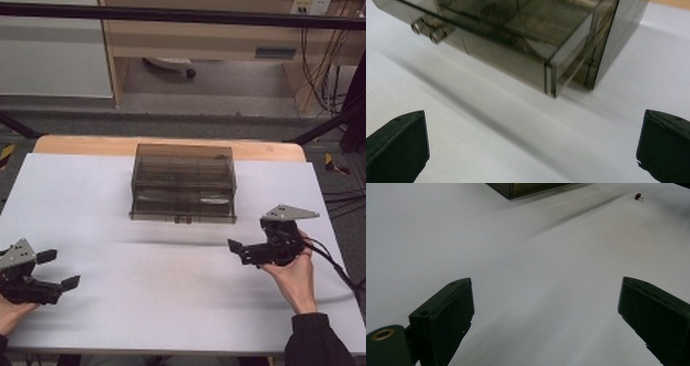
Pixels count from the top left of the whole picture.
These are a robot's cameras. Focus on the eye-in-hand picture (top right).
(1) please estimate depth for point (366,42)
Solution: 313mm
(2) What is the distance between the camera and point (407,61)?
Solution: 278mm
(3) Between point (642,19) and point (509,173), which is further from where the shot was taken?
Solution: Point (642,19)
